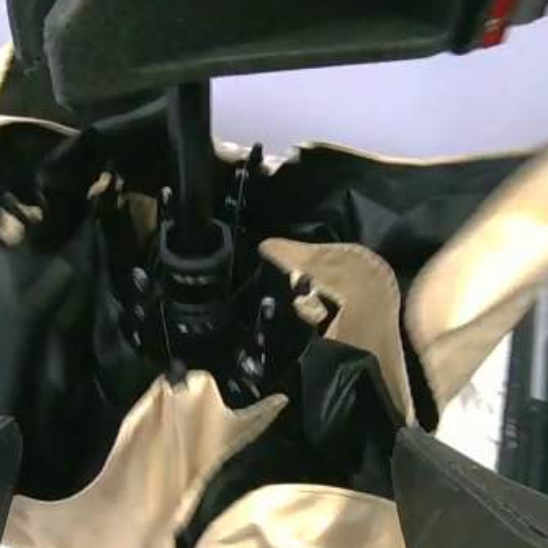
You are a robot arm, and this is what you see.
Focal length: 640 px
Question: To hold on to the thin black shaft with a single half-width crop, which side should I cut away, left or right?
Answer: right

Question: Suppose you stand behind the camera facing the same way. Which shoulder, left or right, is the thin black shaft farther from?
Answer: right

